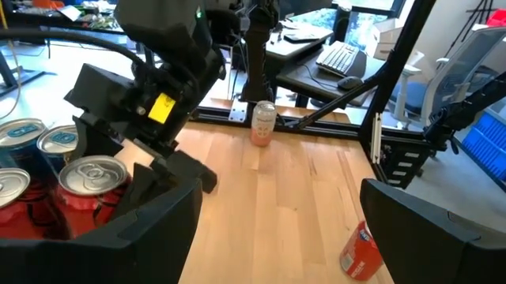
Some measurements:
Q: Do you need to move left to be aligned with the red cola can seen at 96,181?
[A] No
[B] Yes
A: [B]
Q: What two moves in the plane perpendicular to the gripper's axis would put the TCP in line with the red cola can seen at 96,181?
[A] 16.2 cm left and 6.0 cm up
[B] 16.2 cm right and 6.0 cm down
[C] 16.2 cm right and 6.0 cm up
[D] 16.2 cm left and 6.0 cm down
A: [D]
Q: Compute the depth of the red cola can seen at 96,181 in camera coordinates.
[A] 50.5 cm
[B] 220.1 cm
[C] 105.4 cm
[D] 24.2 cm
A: [D]
